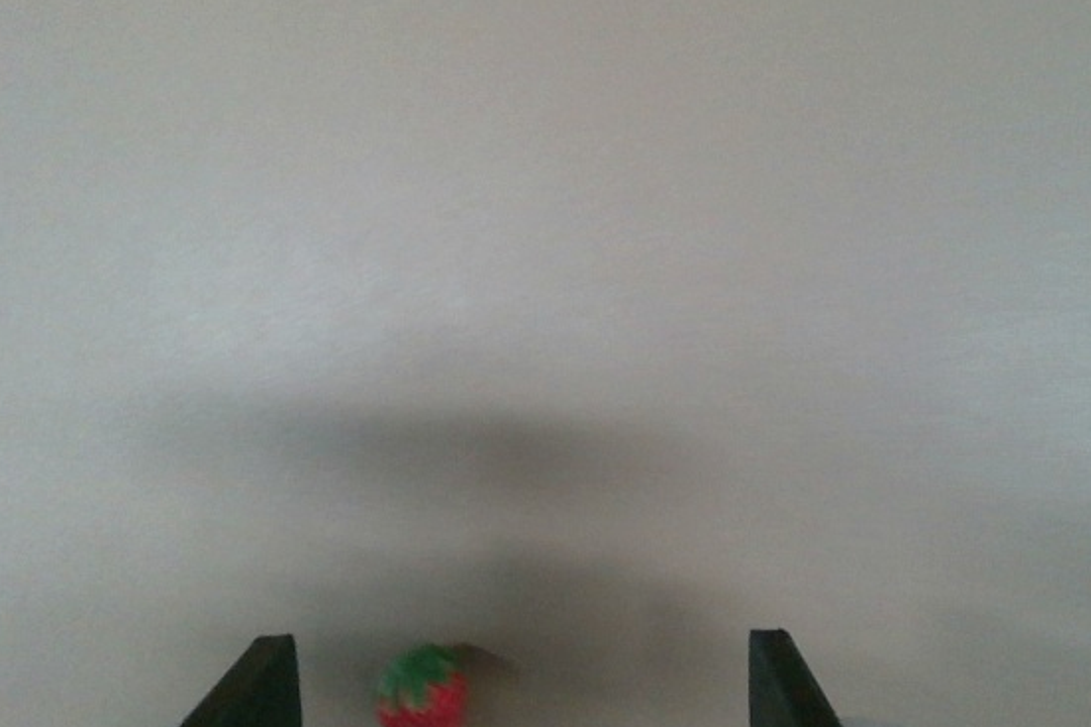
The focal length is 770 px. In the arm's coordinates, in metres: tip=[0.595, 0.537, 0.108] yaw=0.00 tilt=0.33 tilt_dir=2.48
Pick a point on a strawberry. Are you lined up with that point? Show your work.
Strawberry: at (422, 694)
Spot straight below the gripper: (615, 564)
Gap right in the image ≈ -0.062 m
Gap up in the image ≈ -0.042 m
Image right, in the arm's axes = (cos(yaw), sin(yaw)) = (cos(0.00), sin(0.00)) = (1.000, 0.000)
Image up, in the arm's axes = (-sin(yaw), cos(yaw)) = (0.000, 1.000)
Move = gap right × image right + gap up × image up = -0.062 × (1.000, 0.000) + (-0.042) × (0.000, 1.000) = (-0.062, -0.042) m
New position = tip + move = (0.595, 0.537) + (-0.062, -0.042) = (0.533, 0.495) m
Length of the move = √((-0.062)² + (-0.042)²) = 0.075 m
Lined up (within 0.02 m)? 0.075 ≥ 0.02, so no
